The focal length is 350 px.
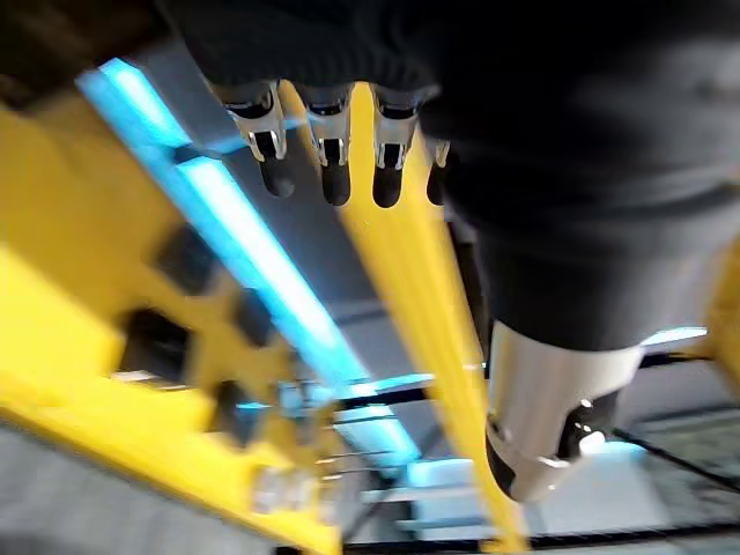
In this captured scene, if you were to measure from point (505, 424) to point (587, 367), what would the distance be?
38 millimetres

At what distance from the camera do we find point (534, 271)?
2.70 inches

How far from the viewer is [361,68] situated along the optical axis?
72 millimetres

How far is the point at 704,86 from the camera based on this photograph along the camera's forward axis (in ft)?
0.15

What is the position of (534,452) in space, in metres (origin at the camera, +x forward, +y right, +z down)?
(0.104, 0.046, 0.049)

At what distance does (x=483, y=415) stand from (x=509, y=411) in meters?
0.39

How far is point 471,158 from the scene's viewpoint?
65mm

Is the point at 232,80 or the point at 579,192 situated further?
the point at 232,80

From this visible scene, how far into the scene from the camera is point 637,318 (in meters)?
0.07

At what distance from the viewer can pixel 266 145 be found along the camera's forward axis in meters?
0.16

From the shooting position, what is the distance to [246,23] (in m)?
0.07

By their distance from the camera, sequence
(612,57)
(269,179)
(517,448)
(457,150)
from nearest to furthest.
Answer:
(612,57) → (457,150) → (517,448) → (269,179)

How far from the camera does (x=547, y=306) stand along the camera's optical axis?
72mm

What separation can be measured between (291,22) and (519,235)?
57mm

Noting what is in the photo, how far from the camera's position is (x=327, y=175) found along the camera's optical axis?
164 millimetres

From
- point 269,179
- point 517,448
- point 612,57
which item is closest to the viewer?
point 612,57

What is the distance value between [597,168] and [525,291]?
0.092 ft

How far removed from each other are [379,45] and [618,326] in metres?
0.07

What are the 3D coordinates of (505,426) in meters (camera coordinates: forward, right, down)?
(0.105, 0.038, 0.042)

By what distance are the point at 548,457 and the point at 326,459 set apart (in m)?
0.92

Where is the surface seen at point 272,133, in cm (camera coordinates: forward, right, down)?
(15.4, -4.7, -6.8)

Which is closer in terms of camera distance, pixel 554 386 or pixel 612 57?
pixel 612 57

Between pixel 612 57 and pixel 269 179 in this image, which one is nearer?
pixel 612 57
